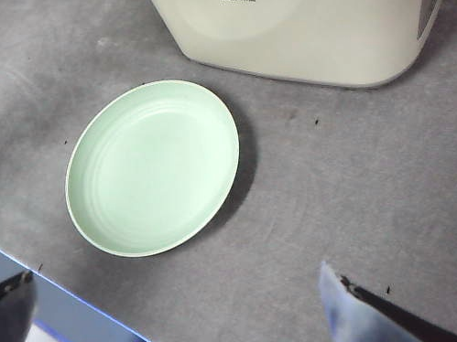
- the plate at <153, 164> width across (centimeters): 19.6
